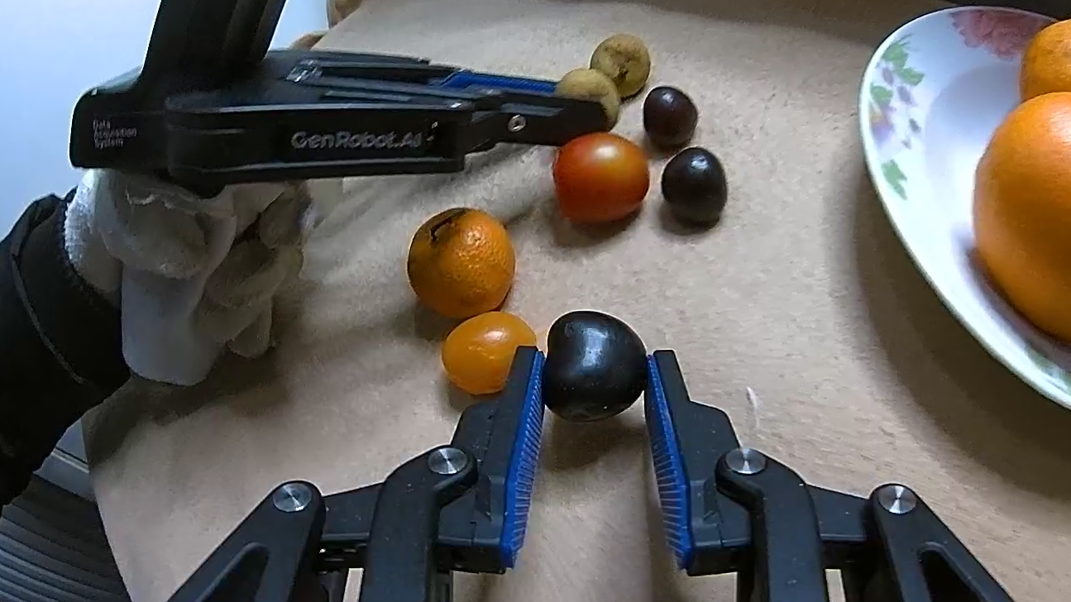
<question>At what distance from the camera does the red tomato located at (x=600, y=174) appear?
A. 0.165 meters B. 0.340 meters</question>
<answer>A</answer>
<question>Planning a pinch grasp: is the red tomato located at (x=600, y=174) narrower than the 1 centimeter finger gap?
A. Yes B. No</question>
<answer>B</answer>
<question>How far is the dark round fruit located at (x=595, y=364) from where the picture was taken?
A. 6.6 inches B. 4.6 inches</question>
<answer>B</answer>
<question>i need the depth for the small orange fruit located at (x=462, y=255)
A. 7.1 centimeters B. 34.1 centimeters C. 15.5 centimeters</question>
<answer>C</answer>
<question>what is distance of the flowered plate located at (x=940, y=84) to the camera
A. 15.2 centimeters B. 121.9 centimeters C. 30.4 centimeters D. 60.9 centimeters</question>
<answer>A</answer>
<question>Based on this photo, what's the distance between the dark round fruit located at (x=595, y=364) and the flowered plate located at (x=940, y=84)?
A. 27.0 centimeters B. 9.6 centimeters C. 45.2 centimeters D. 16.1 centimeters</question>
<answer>D</answer>
